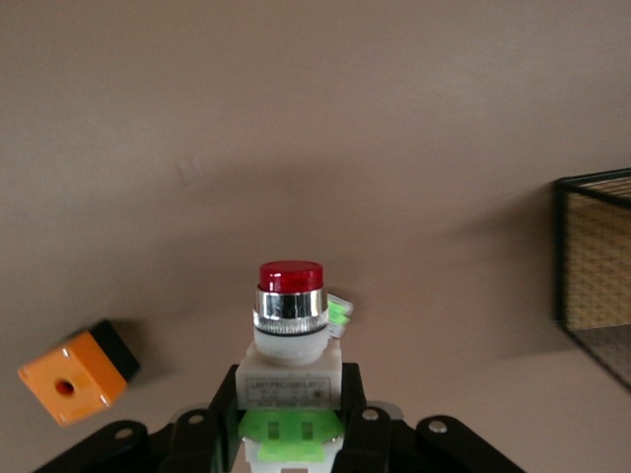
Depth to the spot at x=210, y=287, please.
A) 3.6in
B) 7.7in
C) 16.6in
C
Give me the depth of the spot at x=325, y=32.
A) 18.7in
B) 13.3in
B
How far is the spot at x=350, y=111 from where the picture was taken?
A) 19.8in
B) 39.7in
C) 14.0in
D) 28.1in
C
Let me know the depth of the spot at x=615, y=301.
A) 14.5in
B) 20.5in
A
